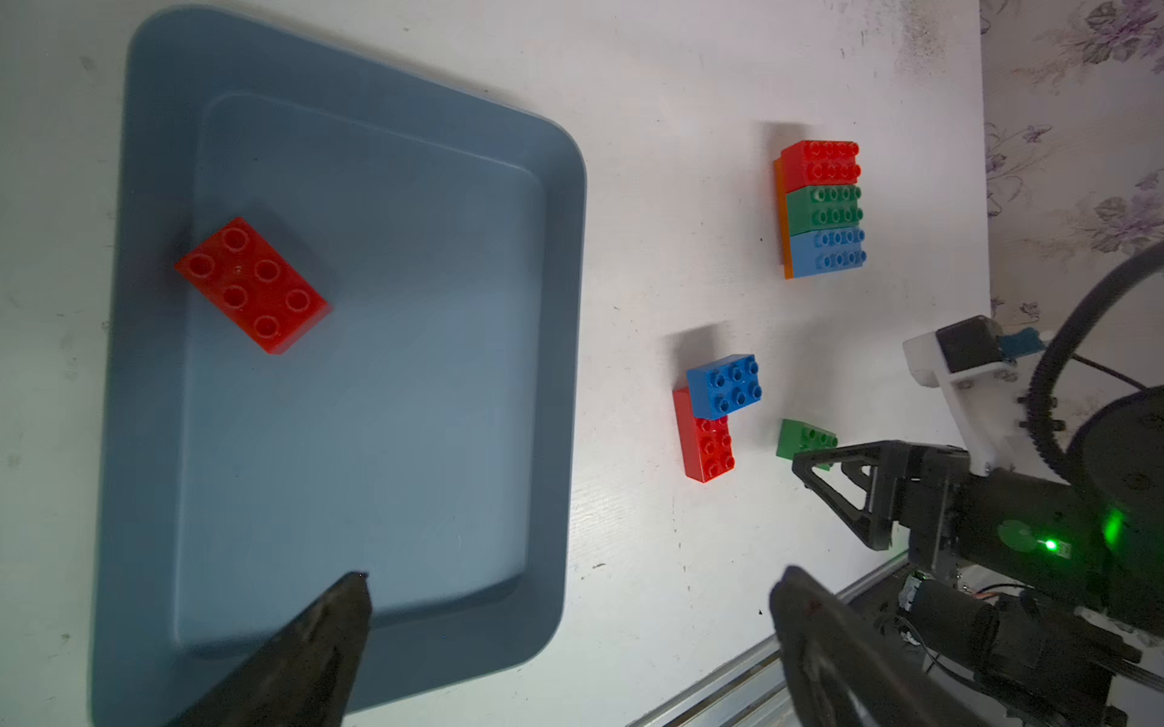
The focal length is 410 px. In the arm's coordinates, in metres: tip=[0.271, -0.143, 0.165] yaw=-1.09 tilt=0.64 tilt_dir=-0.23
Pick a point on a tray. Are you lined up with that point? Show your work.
Tray: pixel (144, 377)
Where the gripper would land if it went straight down: (457, 450)
Gap right in the image ~ -0.125 m
Gap up in the image ~ 0.042 m
Image right, in the arm's axes = (cos(yaw), sin(yaw)) = (cos(-1.09), sin(-1.09)) = (0.462, -0.887)
Image up, in the arm's axes = (-sin(yaw), cos(yaw)) = (0.887, 0.462)
Move = gap right * image right + gap up * image up = -0.125 * (0.462, -0.887) + 0.042 * (0.887, 0.462) = (-0.020, 0.130) m
Target = tip + move = (0.271, -0.143) + (-0.020, 0.130) = (0.251, -0.013) m
Distance to move = sqrt((-0.020)**2 + 0.130**2) = 0.132 m
Lined up (within 0.02 m)? 0.132 >= 0.02, so no
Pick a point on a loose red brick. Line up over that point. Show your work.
Loose red brick: pixel (252, 283)
Where the gripper would land if it went straight down: (457, 450)
Gap right in the image ~ -0.090 m
Gap up in the image ~ 0.080 m
Image right, in the arm's axes = (cos(yaw), sin(yaw)) = (cos(-1.09), sin(-1.09)) = (0.462, -0.887)
Image up, in the arm's axes = (-sin(yaw), cos(yaw)) = (0.887, 0.462)
Move = gap right * image right + gap up * image up = -0.090 * (0.462, -0.887) + 0.080 * (0.887, 0.462) = (0.029, 0.117) m
Target = tip + move = (0.271, -0.143) + (0.029, 0.117) = (0.300, -0.026) m
Distance to move = sqrt(0.029**2 + 0.117**2) = 0.121 m
Already lined up (within 0.02 m)? 0.121 >= 0.02, so no
